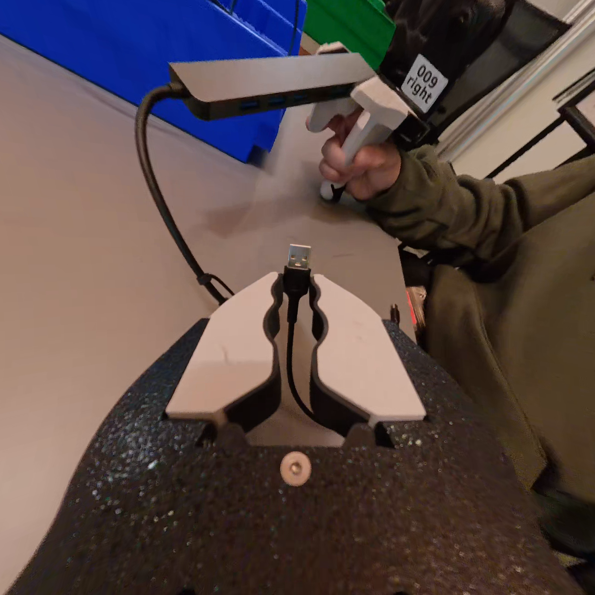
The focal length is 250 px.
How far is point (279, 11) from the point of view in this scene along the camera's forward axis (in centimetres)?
30.7

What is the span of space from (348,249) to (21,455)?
28.6 centimetres

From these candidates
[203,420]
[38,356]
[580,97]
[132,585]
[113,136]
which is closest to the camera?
[132,585]

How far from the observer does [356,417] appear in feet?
0.213

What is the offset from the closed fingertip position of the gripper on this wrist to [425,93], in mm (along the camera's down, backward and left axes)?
(-196, -110, -130)

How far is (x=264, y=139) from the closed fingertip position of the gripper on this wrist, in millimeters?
179

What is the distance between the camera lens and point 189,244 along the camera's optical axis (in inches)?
7.74

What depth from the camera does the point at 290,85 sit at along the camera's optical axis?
0.458ft

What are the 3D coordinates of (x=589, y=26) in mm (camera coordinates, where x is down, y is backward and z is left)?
(-2508, -2313, -2709)

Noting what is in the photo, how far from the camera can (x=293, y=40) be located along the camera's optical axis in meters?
0.268

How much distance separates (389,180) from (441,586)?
0.307 metres

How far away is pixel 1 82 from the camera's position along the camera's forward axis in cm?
18.2

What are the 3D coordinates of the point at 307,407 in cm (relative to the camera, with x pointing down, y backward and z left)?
(8.0, -18.2, -0.7)

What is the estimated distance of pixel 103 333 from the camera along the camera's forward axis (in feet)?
0.471

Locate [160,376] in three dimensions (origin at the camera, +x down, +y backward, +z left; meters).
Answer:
(0.023, -0.072, 0.039)

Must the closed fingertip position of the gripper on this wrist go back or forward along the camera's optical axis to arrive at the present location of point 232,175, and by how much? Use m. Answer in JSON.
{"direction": "forward", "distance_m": 0.112}

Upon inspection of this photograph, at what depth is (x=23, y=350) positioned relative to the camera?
125 mm

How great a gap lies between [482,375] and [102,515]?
12.42 inches

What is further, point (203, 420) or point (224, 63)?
point (224, 63)

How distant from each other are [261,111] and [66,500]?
0.174 metres

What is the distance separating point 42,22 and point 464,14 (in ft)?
1.084

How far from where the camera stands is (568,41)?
2394mm

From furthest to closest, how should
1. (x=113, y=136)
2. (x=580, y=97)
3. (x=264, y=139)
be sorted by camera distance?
1. (x=580, y=97)
2. (x=264, y=139)
3. (x=113, y=136)

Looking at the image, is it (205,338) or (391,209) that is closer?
(205,338)

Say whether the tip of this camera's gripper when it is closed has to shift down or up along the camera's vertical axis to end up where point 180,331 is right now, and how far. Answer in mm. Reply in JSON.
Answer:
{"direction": "down", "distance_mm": 33}

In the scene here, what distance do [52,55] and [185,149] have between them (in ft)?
0.381
